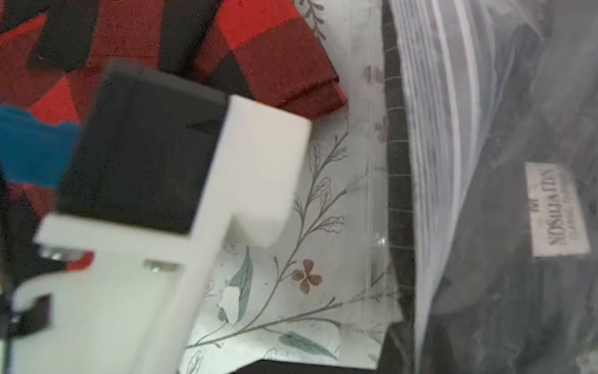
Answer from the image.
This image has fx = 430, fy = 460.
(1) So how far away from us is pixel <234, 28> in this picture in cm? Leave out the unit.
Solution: 21.8
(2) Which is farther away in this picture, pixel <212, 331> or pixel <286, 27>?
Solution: pixel <212, 331>
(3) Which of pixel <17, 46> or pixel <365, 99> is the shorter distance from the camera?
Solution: pixel <365, 99>
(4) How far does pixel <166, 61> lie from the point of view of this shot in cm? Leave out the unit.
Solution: 22.6
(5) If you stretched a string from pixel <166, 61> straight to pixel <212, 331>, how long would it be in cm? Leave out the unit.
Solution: 12.5
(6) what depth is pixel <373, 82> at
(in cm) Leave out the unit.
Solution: 21.2
